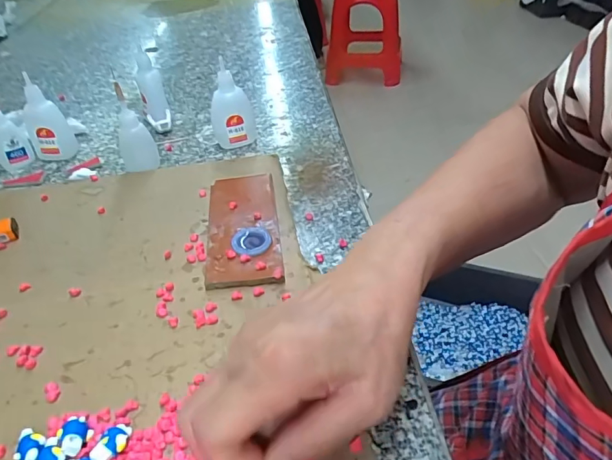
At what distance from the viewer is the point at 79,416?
0.823ft

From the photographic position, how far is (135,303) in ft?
1.053

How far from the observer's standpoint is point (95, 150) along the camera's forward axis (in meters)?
0.512

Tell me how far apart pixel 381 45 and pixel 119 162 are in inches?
90.89

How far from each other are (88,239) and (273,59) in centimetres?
44.2

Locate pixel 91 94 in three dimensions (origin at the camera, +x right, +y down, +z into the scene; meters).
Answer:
(-0.306, -0.194, 0.641)

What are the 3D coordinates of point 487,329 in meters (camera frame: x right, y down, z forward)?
(0.445, 0.242, 1.096)

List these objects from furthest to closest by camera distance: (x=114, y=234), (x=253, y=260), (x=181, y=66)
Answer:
1. (x=181, y=66)
2. (x=114, y=234)
3. (x=253, y=260)

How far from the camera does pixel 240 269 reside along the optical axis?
1.084ft

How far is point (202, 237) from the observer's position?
1.209 feet

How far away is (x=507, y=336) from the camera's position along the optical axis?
1085 millimetres

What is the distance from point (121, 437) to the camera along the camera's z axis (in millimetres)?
234

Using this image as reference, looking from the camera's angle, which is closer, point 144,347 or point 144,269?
point 144,347

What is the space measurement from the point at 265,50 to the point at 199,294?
0.528 m

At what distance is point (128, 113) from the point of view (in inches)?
16.81

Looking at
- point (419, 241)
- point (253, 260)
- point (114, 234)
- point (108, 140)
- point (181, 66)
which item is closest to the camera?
point (419, 241)

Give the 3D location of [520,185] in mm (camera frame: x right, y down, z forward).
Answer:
(142, -30, 298)

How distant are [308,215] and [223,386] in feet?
0.699

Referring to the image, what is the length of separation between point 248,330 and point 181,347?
9.8cm

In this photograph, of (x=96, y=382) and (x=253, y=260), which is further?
(x=253, y=260)

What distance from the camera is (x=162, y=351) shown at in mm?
288

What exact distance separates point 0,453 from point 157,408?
0.275ft

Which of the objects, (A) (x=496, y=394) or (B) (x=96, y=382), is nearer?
(B) (x=96, y=382)
